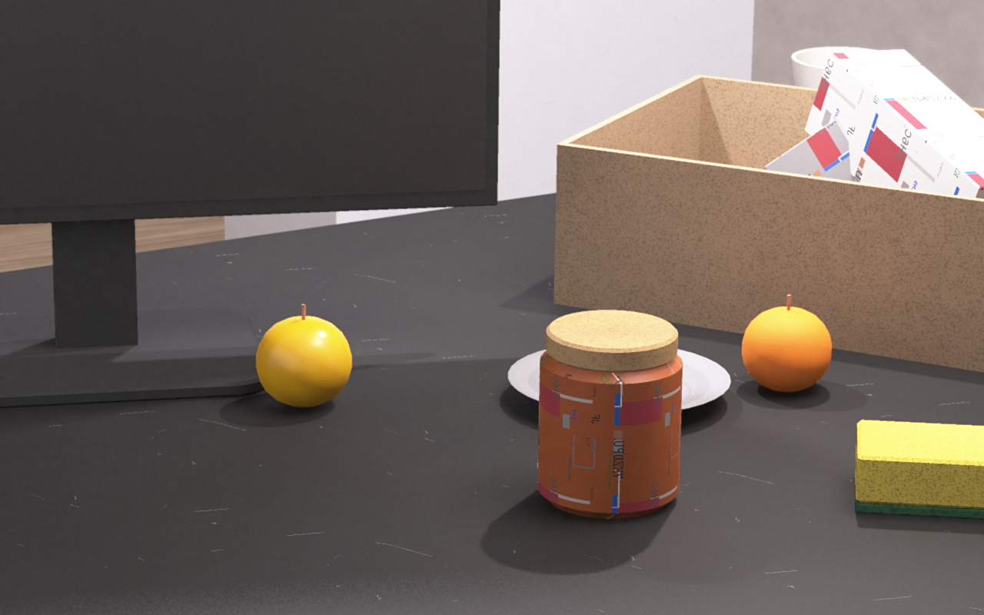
> The box at pixel 901,124: how much farther than the jar at pixel 610,414? Measure in meters. No need to be exact. Leave out the unit.
0.4
> Pixel 595,379 and pixel 513,98: which is further from the camera?
pixel 513,98
> depth from camera for pixel 557,81
Measure in meters. No need to be exact. Leave out the unit.
3.4
> What distance separates pixel 260,370 from the camera? Measure in meters. No need to be exact. Leave out the unit.
1.9
> For this image, is pixel 301,517 less than 1 m away from the camera? Answer yes or no.
No.
